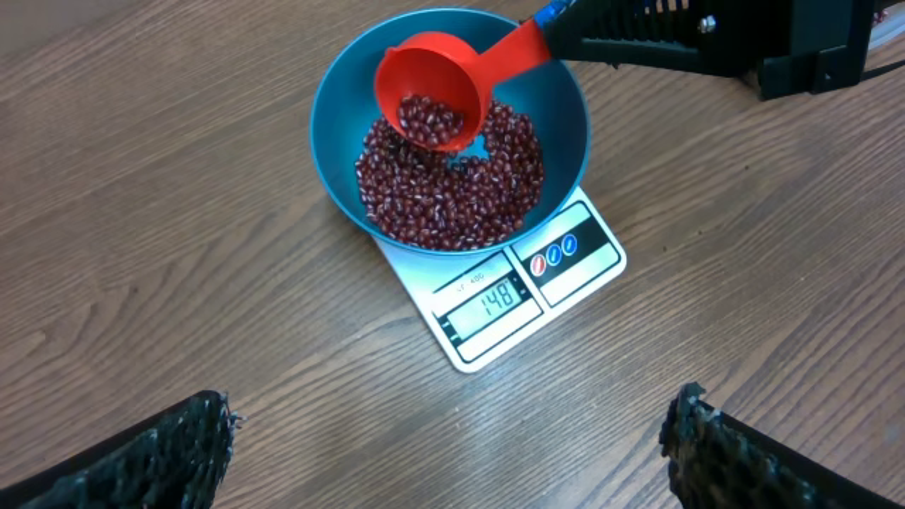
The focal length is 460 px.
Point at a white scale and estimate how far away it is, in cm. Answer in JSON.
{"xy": [488, 297], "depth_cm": 33.1}
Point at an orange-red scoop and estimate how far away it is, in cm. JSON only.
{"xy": [434, 68], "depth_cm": 23.8}
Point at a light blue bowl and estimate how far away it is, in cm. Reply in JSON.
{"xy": [542, 92], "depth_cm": 31.6}
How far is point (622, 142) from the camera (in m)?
0.39
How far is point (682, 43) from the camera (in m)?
0.19
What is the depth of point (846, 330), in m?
0.35
